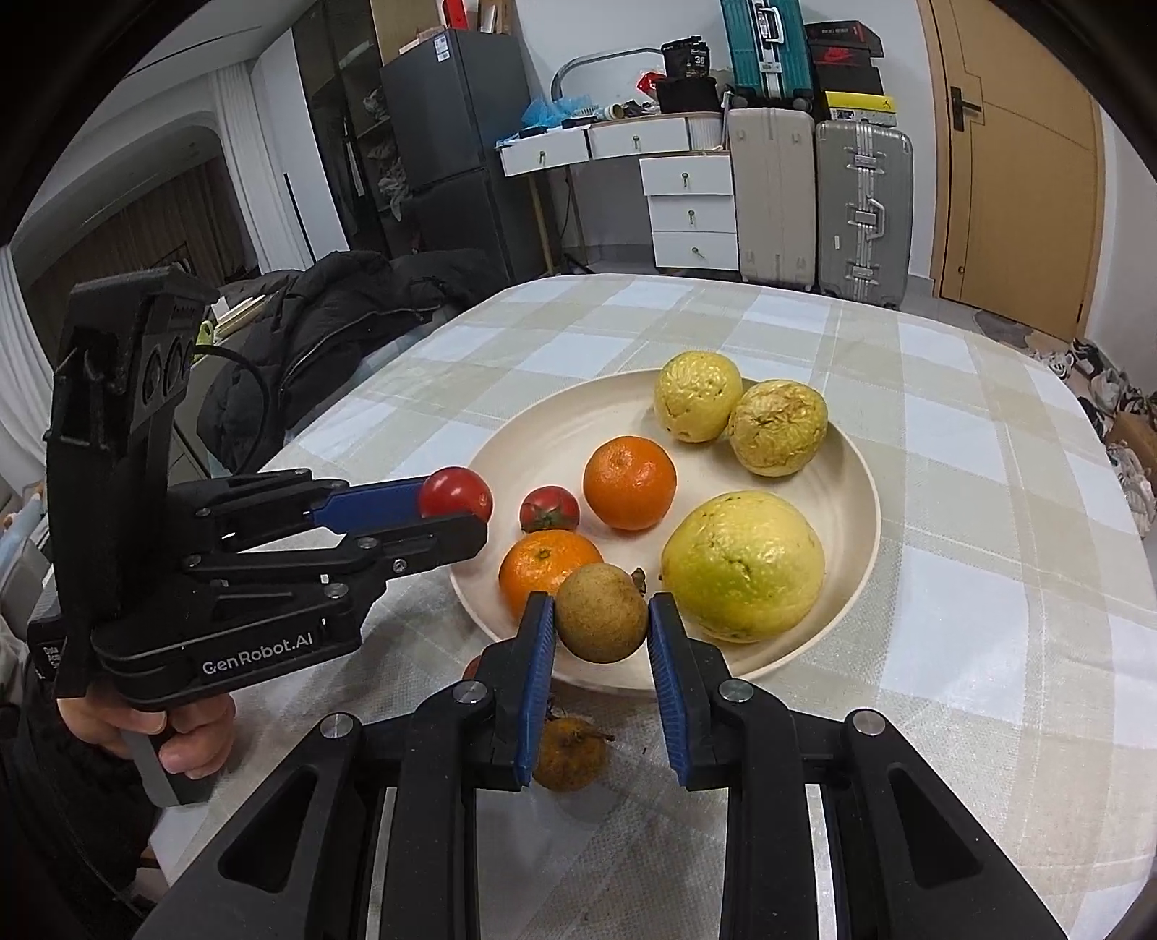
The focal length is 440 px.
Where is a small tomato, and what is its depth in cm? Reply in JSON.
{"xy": [550, 508], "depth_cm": 19.7}
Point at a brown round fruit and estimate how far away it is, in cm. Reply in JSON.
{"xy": [601, 613], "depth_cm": 11.4}
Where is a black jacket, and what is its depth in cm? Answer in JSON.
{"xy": [348, 319], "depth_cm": 64.2}
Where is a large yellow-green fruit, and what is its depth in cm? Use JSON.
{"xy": [742, 568], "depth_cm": 13.9}
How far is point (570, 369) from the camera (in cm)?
37.0
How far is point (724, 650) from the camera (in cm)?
15.8
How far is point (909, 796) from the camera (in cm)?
4.6
